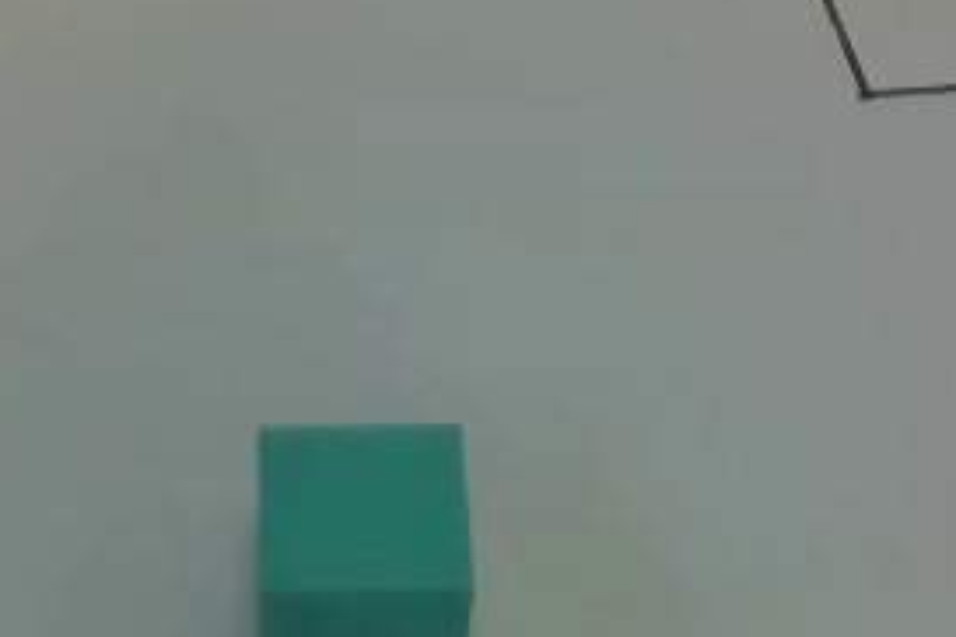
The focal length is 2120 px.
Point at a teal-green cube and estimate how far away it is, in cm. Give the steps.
Location: (362, 505)
Opposite edges: (257, 563), (470, 563)
Apparent span = 470 - 257 = 213 px
Physical span ~ 4.0 cm
Depth = focal length * physical span / apparent span = 2120 * 4.0 / 213 = 39.8 cm
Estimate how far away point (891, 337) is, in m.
0.485
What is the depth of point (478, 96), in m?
0.532
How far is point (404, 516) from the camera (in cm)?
40.4
